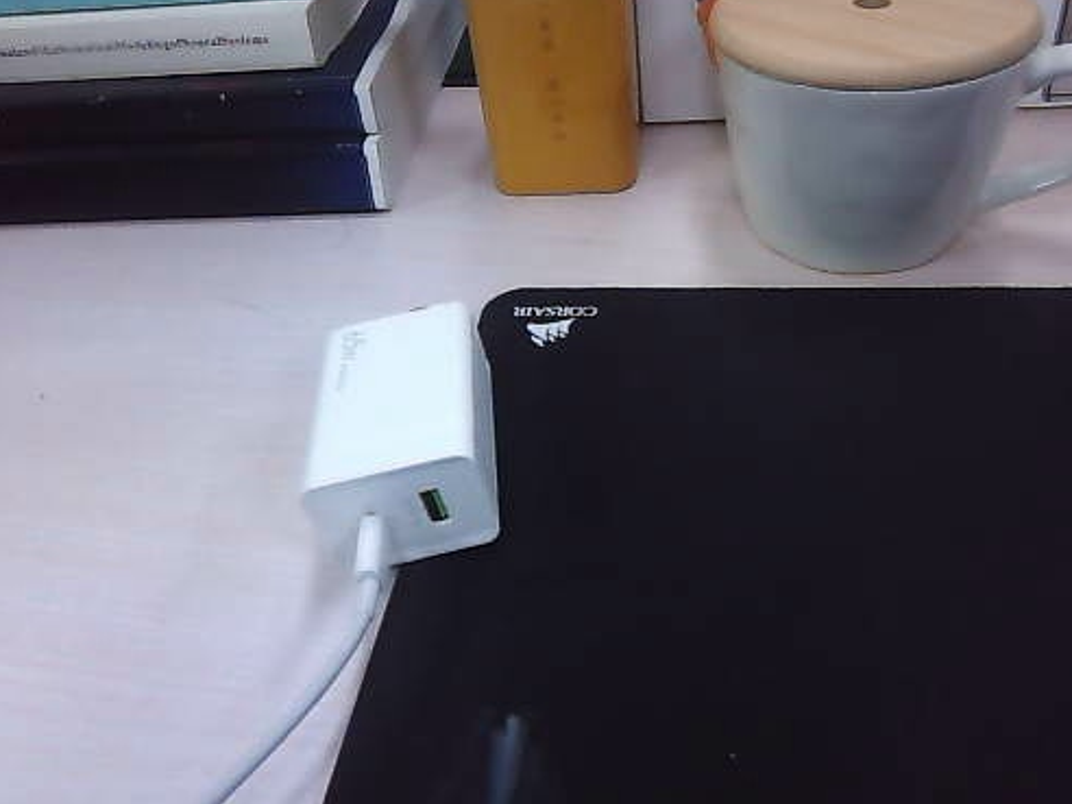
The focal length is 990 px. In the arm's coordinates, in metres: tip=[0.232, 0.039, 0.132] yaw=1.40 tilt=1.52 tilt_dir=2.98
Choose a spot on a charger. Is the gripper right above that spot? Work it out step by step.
Charger: at (404, 423)
Where the gripper would land: below the image
Gap right in the image ≈ -0.050 m
Gap up in the image ≈ 0.137 m
Image right, in the arm's axes = (cos(yaw), sin(yaw)) = (cos(1.40), sin(1.40)) = (0.170, 0.985)
Image up, in the arm's axes = (-sin(yaw), cos(yaw)) = (-0.985, 0.170)
Move = gap right × image right + gap up × image up = -0.050 × (0.170, 0.985) + 0.137 × (-0.985, 0.170) = (-0.143, -0.026) m
Target = tip + move = (0.232, 0.039) + (-0.143, -0.026) = (0.089, 0.013) m
Length of the move = √((-0.143)² + (-0.026)²) = 0.145 m
Lined up (within 0.02 m)? 0.145 ≥ 0.02, so no
